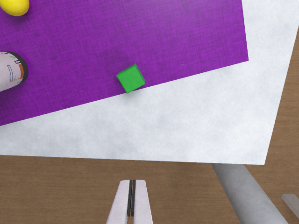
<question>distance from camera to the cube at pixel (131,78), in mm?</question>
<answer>Looks like 327mm.</answer>
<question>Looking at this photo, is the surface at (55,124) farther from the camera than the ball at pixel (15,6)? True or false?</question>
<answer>True</answer>
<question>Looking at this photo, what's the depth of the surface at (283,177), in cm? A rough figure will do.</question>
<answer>Somewhere near 142cm.</answer>
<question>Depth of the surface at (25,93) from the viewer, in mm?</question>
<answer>That's 364mm.</answer>
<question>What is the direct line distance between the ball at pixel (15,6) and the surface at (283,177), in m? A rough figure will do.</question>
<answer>About 1.64m, straight-line.</answer>
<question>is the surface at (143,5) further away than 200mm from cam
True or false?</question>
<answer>True</answer>
